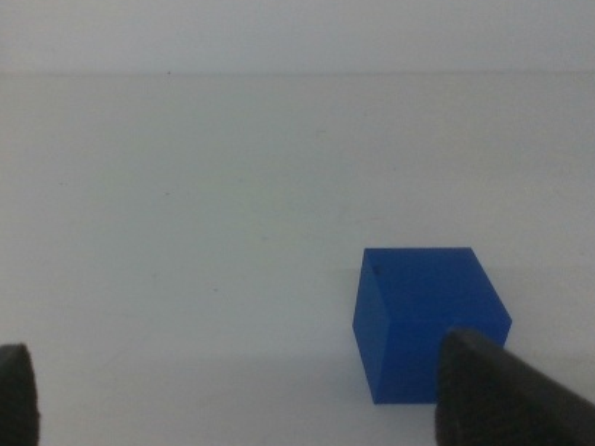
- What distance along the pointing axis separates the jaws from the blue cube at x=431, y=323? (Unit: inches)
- approx. 5.2 in
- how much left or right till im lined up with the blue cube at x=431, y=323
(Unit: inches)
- 3.2 in to the right
